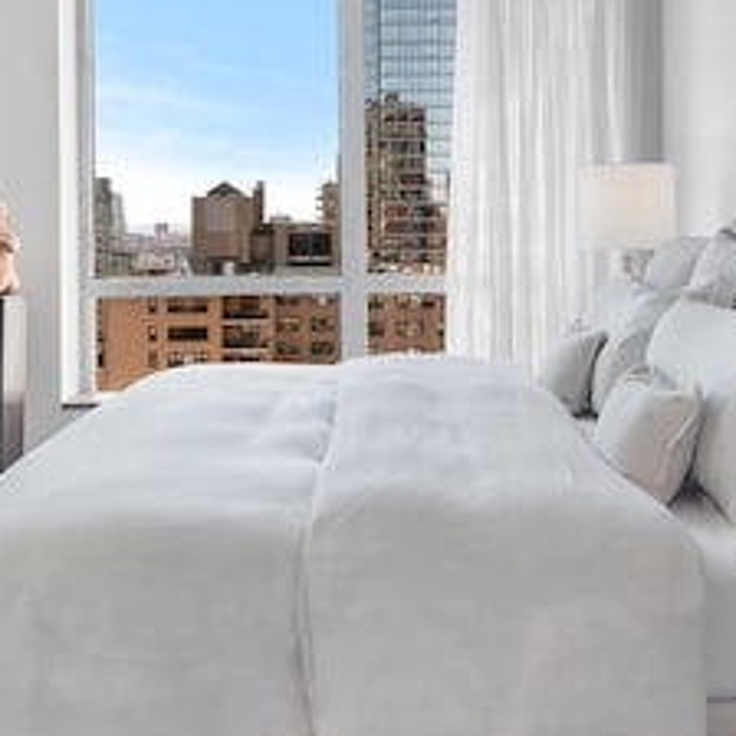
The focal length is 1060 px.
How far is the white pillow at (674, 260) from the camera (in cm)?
325.9
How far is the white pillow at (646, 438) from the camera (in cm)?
190.9
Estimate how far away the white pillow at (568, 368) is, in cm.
284.0
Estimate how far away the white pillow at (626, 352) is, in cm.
272.1
